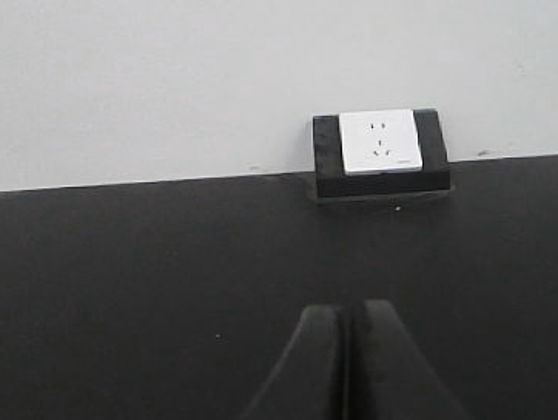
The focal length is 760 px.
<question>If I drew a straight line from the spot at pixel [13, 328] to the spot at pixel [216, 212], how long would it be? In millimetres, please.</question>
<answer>242 millimetres</answer>
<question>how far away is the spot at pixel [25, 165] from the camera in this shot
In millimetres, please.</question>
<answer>899 millimetres</answer>
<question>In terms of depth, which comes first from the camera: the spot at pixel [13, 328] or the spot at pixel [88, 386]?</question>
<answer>The spot at pixel [88, 386]</answer>
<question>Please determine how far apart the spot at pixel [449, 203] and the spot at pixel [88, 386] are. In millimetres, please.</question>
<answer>404 millimetres</answer>
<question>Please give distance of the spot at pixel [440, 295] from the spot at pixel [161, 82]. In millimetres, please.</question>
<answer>417 millimetres</answer>
